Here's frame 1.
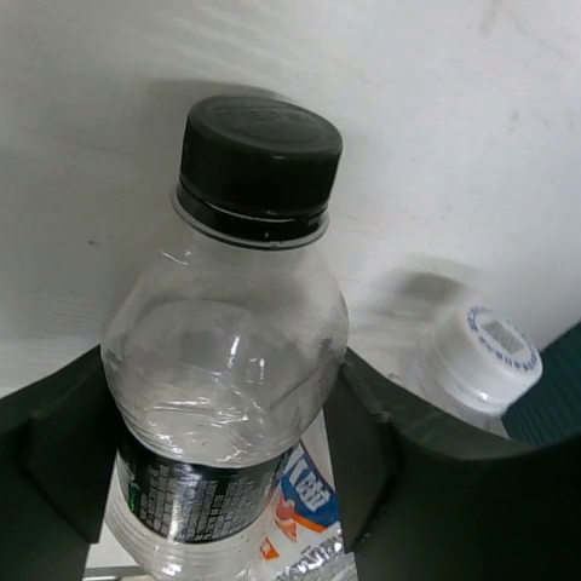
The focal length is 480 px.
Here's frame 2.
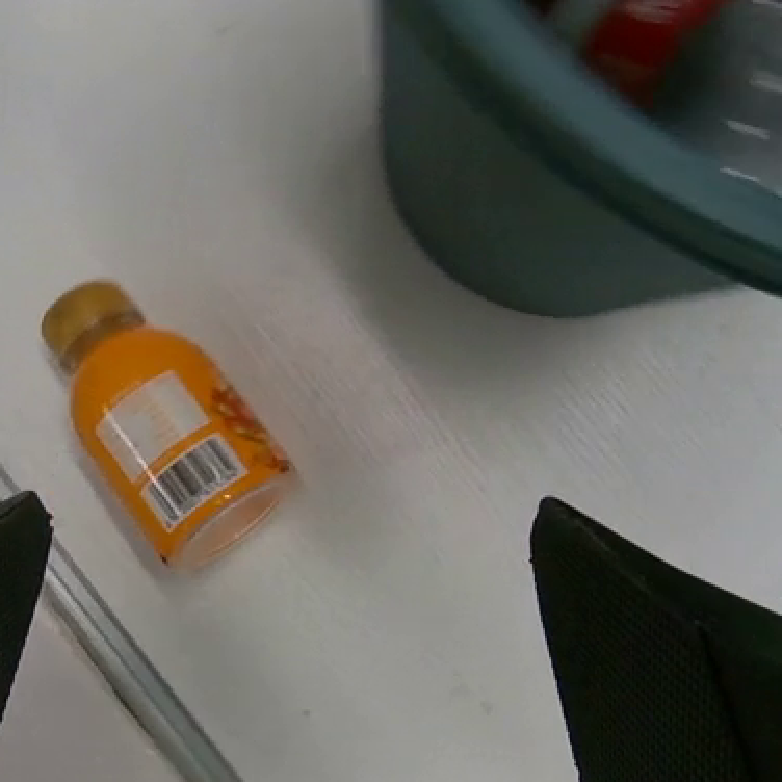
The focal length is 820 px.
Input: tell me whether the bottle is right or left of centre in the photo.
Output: left
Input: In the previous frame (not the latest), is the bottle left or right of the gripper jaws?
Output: right
